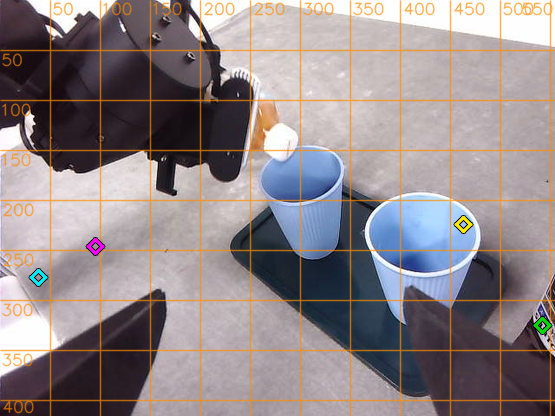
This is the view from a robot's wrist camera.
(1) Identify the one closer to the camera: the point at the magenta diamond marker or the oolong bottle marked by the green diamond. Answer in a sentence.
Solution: The oolong bottle marked by the green diamond is closer to the camera.
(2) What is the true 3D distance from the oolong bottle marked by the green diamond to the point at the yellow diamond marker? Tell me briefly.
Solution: About 0.096 meters, straight-line.
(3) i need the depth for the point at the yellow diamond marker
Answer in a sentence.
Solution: It's about 0.314 meters away.
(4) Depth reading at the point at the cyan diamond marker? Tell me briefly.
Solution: Roughly 0.517 meters from the viewpoint.
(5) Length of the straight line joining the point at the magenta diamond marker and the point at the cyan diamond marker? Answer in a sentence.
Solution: I'd say 0.080 meters.
